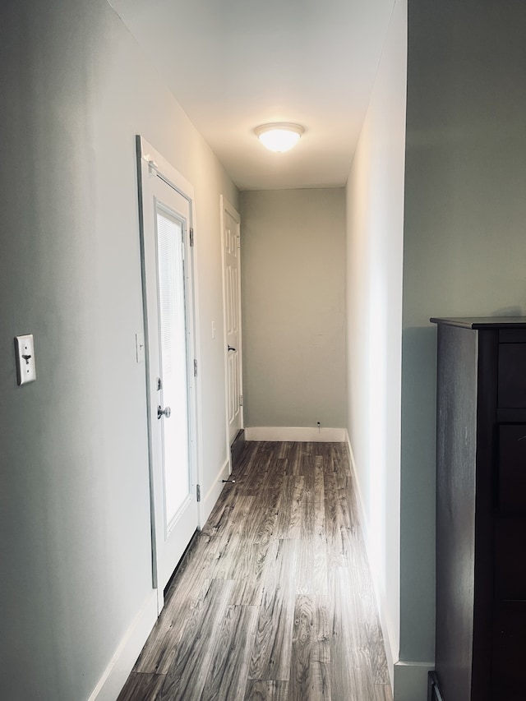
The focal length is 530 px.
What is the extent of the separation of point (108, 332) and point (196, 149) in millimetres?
1789

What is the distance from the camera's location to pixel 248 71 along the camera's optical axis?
2.39 meters

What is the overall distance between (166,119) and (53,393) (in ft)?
5.43

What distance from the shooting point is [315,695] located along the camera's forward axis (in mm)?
1844

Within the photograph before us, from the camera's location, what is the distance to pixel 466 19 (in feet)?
5.38

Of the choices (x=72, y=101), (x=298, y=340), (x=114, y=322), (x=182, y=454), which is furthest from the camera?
(x=298, y=340)

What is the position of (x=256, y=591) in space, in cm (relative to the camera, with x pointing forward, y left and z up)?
(253, 3, -115)

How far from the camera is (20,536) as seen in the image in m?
1.28

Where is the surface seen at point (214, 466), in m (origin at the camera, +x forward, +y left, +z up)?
(3.72, 0.34, -0.81)

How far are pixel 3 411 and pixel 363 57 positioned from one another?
202 cm

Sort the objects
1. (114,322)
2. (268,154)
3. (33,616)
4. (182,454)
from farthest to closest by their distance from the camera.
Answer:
(268,154), (182,454), (114,322), (33,616)

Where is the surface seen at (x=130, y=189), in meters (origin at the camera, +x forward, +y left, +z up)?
(2.07, 0.52, 0.63)

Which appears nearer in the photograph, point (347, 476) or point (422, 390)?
point (422, 390)

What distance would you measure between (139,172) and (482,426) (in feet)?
5.32

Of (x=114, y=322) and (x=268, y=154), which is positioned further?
(x=268, y=154)

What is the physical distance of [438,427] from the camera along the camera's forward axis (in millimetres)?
1717

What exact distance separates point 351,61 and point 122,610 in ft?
7.91

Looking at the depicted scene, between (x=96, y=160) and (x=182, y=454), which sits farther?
(x=182, y=454)

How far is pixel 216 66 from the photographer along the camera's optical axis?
2352mm

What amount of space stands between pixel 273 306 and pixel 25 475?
4020mm

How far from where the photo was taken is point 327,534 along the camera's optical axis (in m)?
3.13

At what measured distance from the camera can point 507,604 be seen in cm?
134

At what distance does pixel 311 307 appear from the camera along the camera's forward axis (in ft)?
16.9
